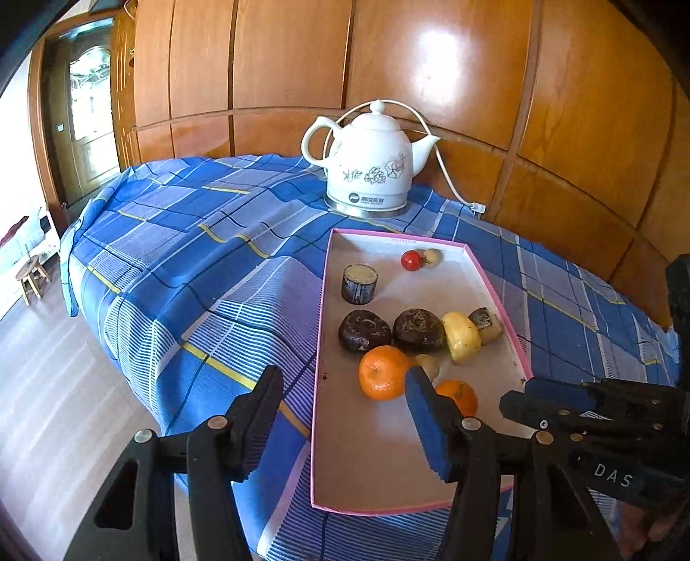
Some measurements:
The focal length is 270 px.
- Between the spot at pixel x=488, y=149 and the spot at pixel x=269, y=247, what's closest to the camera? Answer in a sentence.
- The nearer to the camera, of the spot at pixel x=488, y=149 and the spot at pixel x=269, y=247, is the spot at pixel x=269, y=247.
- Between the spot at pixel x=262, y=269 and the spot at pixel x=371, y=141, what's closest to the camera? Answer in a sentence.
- The nearer to the camera, of the spot at pixel x=262, y=269 and the spot at pixel x=371, y=141, is the spot at pixel x=262, y=269.
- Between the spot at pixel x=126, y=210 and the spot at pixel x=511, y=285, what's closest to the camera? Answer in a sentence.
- The nearer to the camera, of the spot at pixel x=126, y=210 and the spot at pixel x=511, y=285, is the spot at pixel x=511, y=285.
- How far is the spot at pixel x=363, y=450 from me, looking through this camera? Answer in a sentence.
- Along the camera's viewing axis, the spot at pixel x=363, y=450 is 166 millimeters out.
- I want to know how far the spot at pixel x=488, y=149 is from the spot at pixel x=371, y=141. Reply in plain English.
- Straight-line distance, the spot at pixel x=488, y=149 to the spot at pixel x=371, y=141: 275 millimeters.
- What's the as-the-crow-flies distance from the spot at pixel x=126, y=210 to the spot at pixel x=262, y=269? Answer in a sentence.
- The Euclidean distance from the spot at pixel x=126, y=210 to the spot at pixel x=262, y=269 measures 466 millimeters.
